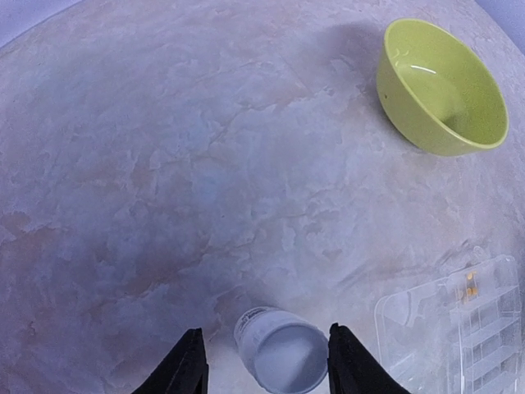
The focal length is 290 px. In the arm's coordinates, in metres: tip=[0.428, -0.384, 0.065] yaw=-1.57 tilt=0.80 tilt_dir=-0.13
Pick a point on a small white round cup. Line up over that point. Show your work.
Small white round cup: at (283, 350)
Going straight down, the gripper lands at: (266, 340)
Gap right in the image ~ 0.004 m
Gap up in the image ~ -0.003 m
Image right, in the arm's axes = (cos(yaw), sin(yaw)) = (cos(-1.57), sin(-1.57)) = (0.001, -1.000)
Image up, in the arm's axes = (-sin(yaw), cos(yaw)) = (1.000, 0.001)
Move = gap right * image right + gap up * image up = 0.004 * (0.001, -1.000) + (-0.003) * (1.000, 0.001) = (-0.003, -0.004) m
Goal = tip + move = (0.428, -0.384) + (-0.003, -0.004) = (0.425, -0.388) m
Length of the move = sqrt((-0.003)**2 + (-0.004)**2) = 0.005 m
Lined up before moving (within 0.02 m)? 0.005 < 0.02, so yes
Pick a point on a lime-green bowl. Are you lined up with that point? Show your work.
Lime-green bowl: at (440, 96)
Going straight down, the gripper lands at: (266, 340)
Gap right in the image ~ 0.154 m
Gap up in the image ~ 0.159 m
Image right, in the arm's axes = (cos(yaw), sin(yaw)) = (cos(-1.57), sin(-1.57)) = (0.001, -1.000)
Image up, in the arm's axes = (-sin(yaw), cos(yaw)) = (1.000, 0.001)
Move = gap right * image right + gap up * image up = 0.154 * (0.001, -1.000) + 0.159 * (1.000, 0.001) = (0.159, -0.154) m
Goal = tip + move = (0.428, -0.384) + (0.159, -0.154) = (0.587, -0.538) m
Length of the move = sqrt(0.159**2 + (-0.154)**2) = 0.221 m
Lined up (within 0.02 m)? 0.221 >= 0.02, so no
